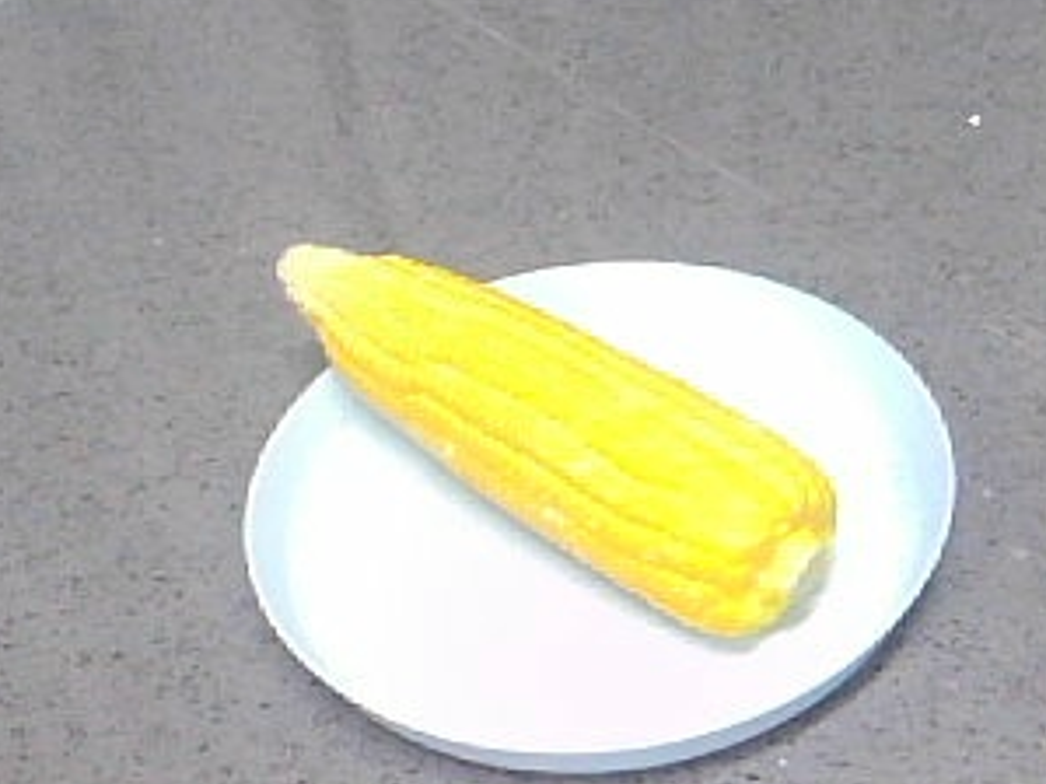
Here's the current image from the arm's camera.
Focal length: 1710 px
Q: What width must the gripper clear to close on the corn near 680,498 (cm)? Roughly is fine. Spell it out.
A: Five centimetres.
